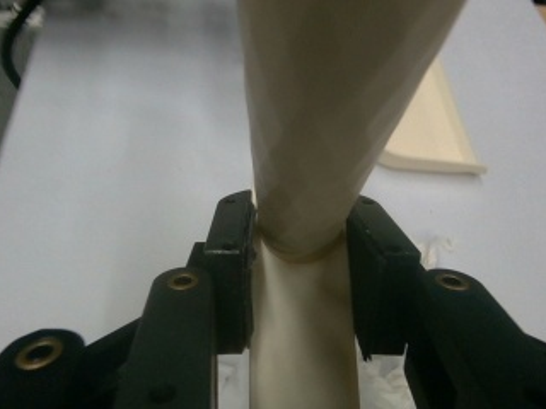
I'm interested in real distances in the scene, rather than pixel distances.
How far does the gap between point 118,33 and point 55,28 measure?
0.05 metres

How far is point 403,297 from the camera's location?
7.8 cm

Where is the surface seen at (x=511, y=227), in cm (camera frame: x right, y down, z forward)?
(17.3, 1.7, 27.5)

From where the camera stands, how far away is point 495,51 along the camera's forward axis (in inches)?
14.90

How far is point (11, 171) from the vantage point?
0.713 ft

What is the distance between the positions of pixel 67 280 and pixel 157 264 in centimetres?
4.8

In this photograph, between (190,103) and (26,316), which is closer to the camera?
(26,316)

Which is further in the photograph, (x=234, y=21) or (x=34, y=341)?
(x=234, y=21)

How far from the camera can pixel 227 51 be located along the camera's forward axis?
0.30 m

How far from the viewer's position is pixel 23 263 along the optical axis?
0.20 metres

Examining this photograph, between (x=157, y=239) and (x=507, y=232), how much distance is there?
9.57 inches

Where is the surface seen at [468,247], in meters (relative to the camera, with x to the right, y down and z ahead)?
(0.134, 0.030, 0.259)

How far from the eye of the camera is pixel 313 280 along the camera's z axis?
8.8 centimetres

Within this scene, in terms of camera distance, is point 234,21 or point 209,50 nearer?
point 209,50

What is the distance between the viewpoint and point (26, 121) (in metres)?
0.23

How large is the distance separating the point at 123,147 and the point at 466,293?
0.23 meters

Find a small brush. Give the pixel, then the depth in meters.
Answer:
(299, 339), 0.080 meters

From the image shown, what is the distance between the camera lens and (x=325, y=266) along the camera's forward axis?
90 mm
